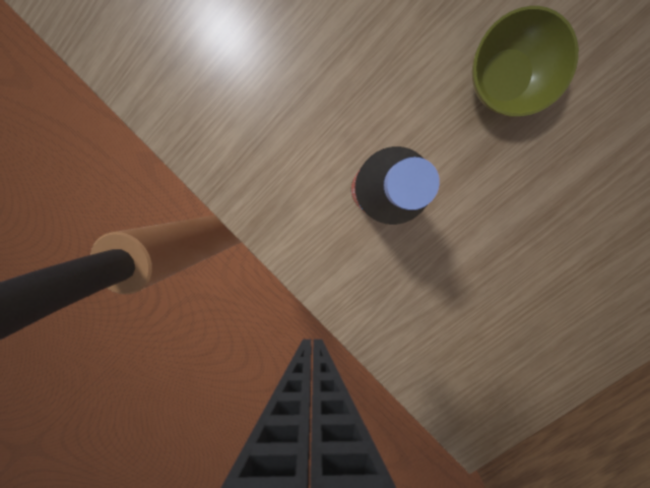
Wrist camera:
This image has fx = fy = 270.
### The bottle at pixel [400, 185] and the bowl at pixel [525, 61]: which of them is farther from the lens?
The more distant is the bowl.

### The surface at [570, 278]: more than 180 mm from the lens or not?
yes

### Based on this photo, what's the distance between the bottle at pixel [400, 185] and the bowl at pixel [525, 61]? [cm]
Roughly 29.7 cm.

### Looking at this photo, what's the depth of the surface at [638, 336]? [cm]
Close to 36.3 cm.

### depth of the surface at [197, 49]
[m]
I'd say 0.334 m.

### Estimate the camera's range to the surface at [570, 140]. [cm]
32.5 cm, roughly.

